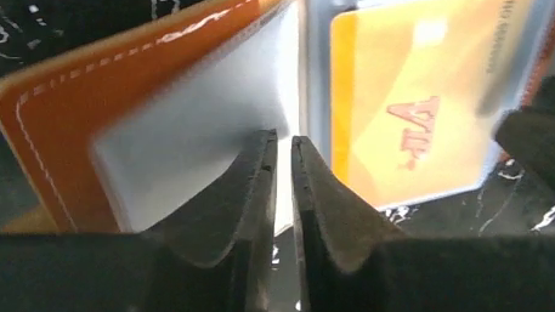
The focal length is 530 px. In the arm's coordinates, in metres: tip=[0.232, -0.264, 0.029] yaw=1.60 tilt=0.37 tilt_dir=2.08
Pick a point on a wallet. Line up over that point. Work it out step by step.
Wallet: pixel (383, 40)
Going straight down, the gripper lands at: (267, 114)
Offset right in the picture ≈ 0.028 m
Offset up in the picture ≈ 0.029 m
Picture right, in the arm's axes = (cos(yaw), sin(yaw)) = (cos(1.60), sin(1.60)) = (-0.029, 1.000)
Picture up, in the arm's axes = (-sin(yaw), cos(yaw)) = (-1.000, -0.029)
Move = offset right × picture right + offset up × picture up = 0.028 × (-0.029, 1.000) + 0.029 × (-1.000, -0.029) = (-0.030, 0.027) m
Goal = tip + move = (0.232, -0.264) + (-0.030, 0.027) = (0.202, -0.237) m
Length of the move = √((-0.030)² + 0.027²) = 0.040 m
Lined up already (within 0.02 m)? 0.040 ≥ 0.02, so no
